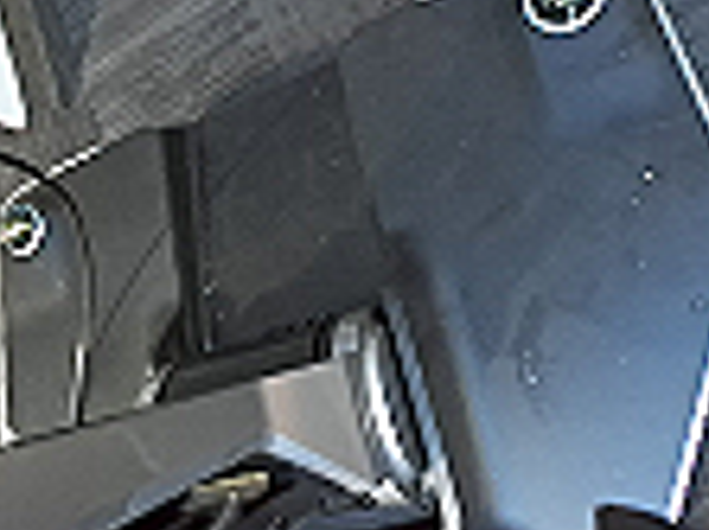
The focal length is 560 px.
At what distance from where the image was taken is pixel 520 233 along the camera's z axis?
13.79 inches

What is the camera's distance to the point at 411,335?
0.36 metres

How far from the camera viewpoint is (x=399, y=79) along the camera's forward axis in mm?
393

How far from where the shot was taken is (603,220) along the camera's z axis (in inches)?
13.50

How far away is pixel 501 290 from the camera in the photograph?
13.72 inches

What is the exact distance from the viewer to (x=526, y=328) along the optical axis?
342 mm

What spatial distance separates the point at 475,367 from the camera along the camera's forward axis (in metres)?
0.35

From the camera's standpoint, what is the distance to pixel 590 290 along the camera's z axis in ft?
1.10

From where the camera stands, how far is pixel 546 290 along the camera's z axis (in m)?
0.34
